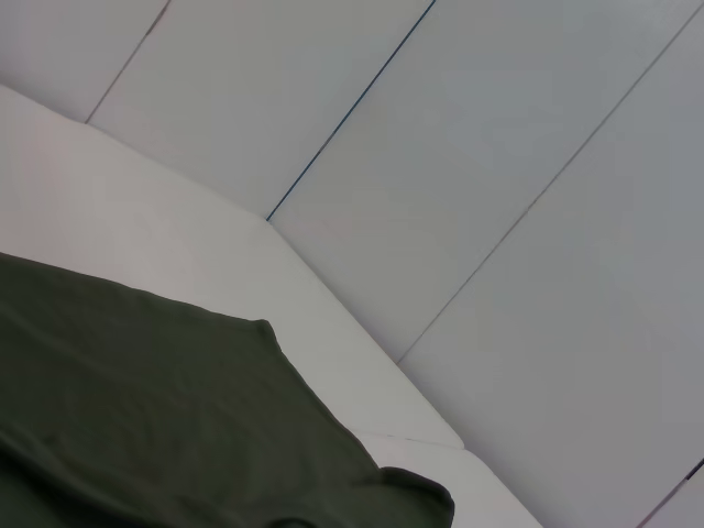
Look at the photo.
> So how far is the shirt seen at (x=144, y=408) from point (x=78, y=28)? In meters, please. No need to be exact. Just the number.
0.64
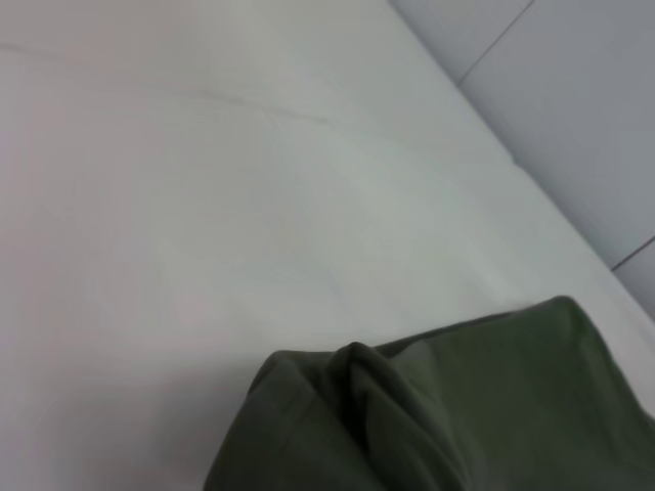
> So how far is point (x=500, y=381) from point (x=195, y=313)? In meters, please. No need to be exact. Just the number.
0.26
